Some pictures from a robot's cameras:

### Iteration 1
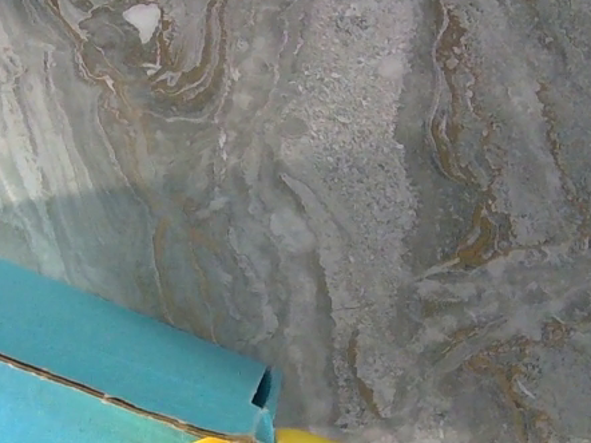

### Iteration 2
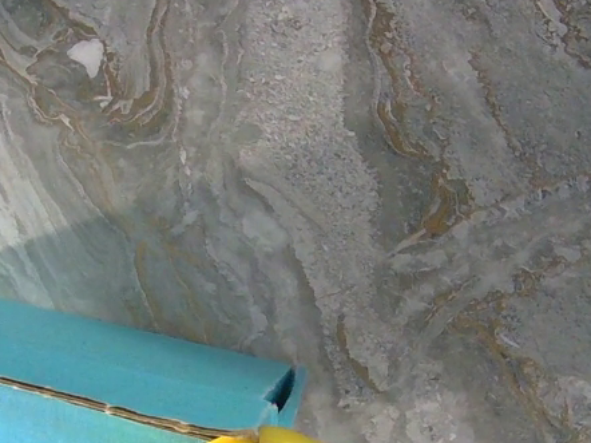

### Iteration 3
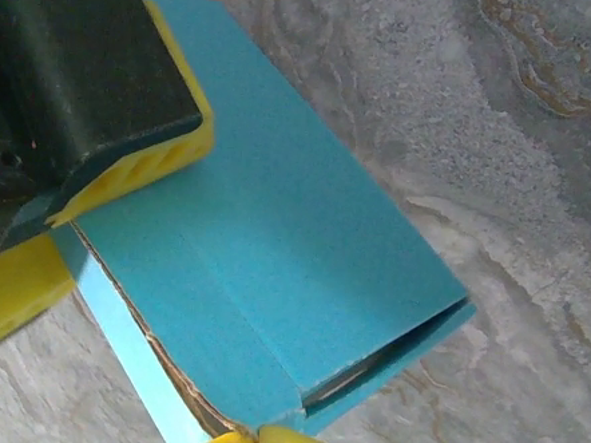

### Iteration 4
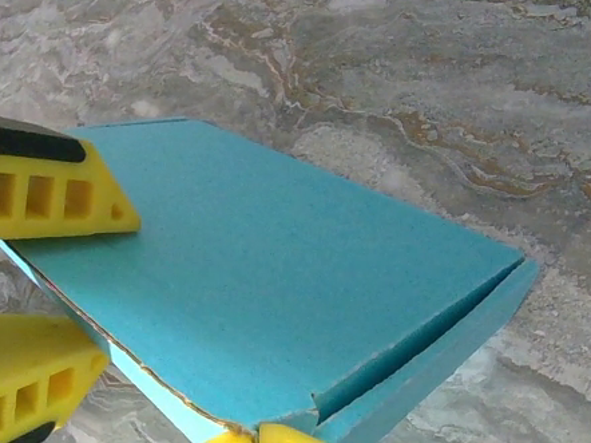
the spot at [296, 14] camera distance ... 13.8 in
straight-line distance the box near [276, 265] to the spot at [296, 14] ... 10.0 in
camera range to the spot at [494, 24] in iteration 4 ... 11.0 in
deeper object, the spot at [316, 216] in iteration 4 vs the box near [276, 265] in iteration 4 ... the spot at [316, 216] in iteration 4
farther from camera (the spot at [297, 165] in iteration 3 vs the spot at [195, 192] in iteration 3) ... the spot at [297, 165] in iteration 3
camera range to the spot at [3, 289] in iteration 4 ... 13.5 in
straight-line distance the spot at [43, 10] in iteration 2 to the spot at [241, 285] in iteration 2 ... 7.3 in
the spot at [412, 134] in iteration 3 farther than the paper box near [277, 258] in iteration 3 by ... 4.7 in
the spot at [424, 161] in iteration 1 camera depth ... 10.0 in
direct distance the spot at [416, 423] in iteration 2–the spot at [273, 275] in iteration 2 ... 3.7 in
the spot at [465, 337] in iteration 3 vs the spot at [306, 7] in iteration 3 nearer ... the spot at [465, 337] in iteration 3
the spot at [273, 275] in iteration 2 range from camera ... 9.9 in
